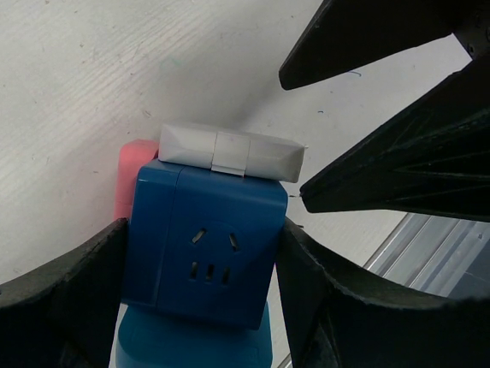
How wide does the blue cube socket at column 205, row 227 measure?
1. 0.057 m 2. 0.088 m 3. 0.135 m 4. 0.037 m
1
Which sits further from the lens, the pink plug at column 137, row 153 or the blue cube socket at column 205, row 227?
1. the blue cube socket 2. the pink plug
2
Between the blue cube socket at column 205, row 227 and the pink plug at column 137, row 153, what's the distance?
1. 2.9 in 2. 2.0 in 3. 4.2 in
2
